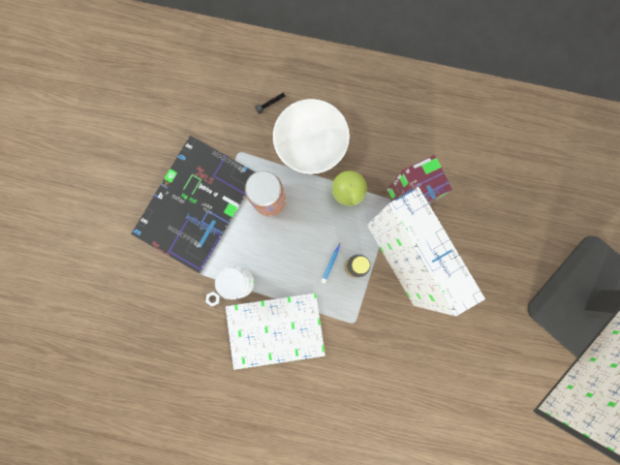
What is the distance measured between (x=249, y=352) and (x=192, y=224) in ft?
0.942

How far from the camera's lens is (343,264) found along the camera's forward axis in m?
1.081

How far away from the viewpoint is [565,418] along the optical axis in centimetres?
82.5

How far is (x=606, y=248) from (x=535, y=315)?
0.673 ft

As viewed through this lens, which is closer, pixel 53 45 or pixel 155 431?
pixel 155 431

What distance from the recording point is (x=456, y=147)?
1.103 metres

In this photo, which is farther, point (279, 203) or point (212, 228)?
point (212, 228)

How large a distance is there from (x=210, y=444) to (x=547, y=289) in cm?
75.5

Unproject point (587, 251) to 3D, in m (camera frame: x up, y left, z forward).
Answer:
(-0.039, -0.572, 1.073)

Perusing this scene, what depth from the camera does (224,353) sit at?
1.066 metres

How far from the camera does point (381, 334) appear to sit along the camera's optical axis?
1068 mm

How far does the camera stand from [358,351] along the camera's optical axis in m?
1.065

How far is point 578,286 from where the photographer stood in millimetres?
1066

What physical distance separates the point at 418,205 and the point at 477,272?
37.8 cm

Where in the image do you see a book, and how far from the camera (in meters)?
(274, 331), 1.055 meters

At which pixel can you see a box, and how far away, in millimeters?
(422, 178), 906 millimeters

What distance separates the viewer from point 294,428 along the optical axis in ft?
3.451

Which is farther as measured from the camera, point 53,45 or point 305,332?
point 53,45

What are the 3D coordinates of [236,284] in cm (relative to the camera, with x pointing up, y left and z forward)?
(-9.5, 13.4, 95.6)
